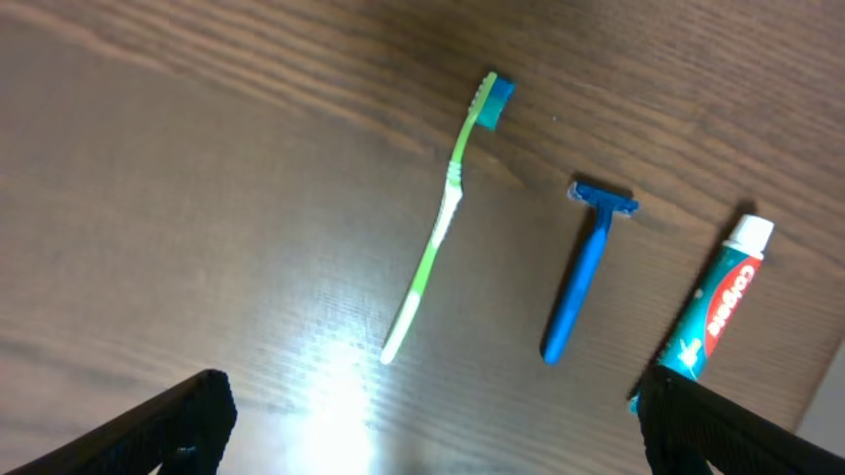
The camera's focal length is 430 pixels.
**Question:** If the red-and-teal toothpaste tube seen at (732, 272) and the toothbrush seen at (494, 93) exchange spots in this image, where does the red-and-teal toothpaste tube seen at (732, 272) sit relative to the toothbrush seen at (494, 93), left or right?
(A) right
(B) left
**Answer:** B

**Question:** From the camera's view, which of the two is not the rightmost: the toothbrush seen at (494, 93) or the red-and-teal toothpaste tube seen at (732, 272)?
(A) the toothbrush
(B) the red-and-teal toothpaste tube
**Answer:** A

